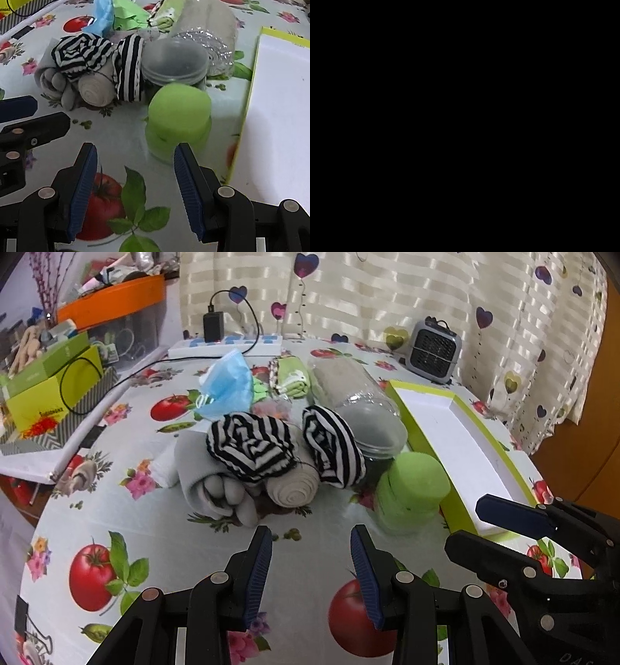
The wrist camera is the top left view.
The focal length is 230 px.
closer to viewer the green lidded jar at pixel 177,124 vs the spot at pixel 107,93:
The green lidded jar at pixel 177,124
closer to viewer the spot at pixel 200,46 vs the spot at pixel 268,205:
The spot at pixel 268,205
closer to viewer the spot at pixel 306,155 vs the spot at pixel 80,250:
The spot at pixel 80,250
